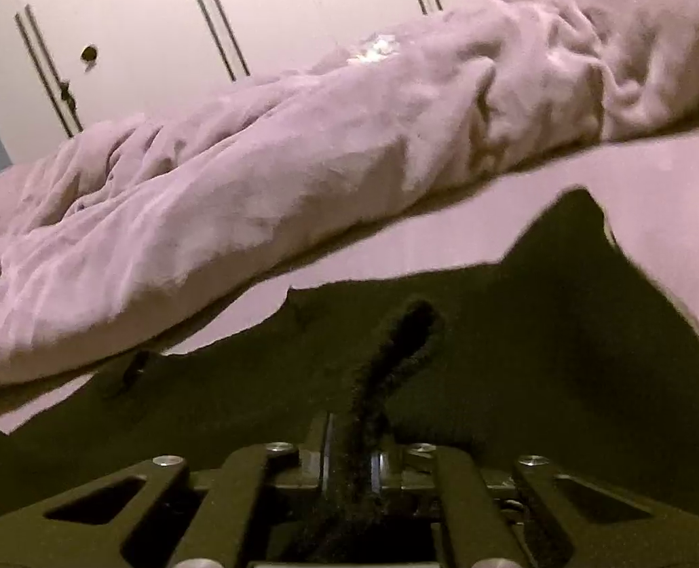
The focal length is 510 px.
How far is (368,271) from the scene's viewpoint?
386 mm

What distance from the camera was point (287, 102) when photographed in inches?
18.96

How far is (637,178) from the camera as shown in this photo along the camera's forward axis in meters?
0.35

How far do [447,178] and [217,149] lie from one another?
8.63 inches

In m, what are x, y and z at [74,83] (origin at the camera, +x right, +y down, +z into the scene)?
(-1.179, -0.880, 1.834)

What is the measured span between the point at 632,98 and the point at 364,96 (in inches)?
9.92

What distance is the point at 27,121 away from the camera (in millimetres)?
1903

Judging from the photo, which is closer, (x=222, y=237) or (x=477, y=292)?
(x=477, y=292)

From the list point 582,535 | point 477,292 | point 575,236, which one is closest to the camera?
point 582,535

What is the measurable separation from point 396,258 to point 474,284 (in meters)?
0.12

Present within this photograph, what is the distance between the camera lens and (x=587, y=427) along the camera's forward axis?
0.17m

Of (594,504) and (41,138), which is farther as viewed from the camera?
(41,138)

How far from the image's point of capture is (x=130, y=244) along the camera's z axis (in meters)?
0.43

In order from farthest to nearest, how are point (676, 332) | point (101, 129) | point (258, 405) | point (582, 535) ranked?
point (101, 129), point (258, 405), point (676, 332), point (582, 535)

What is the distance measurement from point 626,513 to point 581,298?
15.1 cm

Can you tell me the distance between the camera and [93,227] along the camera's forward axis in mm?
490

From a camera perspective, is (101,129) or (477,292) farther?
(101,129)

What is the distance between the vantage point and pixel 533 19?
432 mm

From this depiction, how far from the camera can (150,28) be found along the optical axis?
5.719 ft

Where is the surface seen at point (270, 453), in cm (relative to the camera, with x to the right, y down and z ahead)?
(-1.6, 3.4, 9.6)

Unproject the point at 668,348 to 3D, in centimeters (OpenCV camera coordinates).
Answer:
(12.8, 2.4, 17.3)

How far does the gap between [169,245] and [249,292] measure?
0.08 m

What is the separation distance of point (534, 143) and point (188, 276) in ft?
1.09
